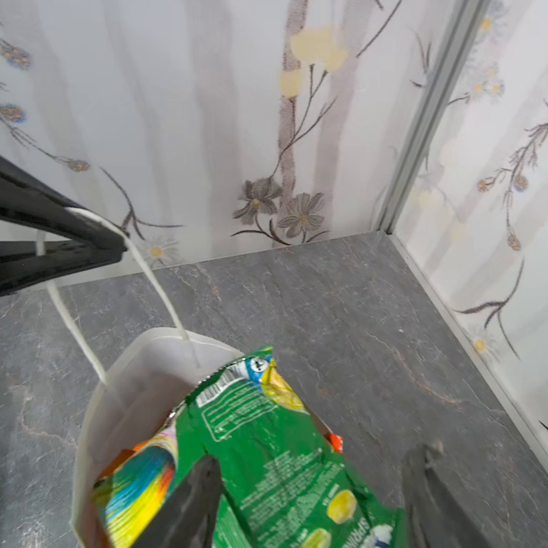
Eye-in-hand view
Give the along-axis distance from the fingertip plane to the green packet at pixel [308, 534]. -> 0.028 metres
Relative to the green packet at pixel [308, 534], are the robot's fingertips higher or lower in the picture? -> higher
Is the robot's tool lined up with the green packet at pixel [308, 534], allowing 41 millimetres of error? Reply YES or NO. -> NO
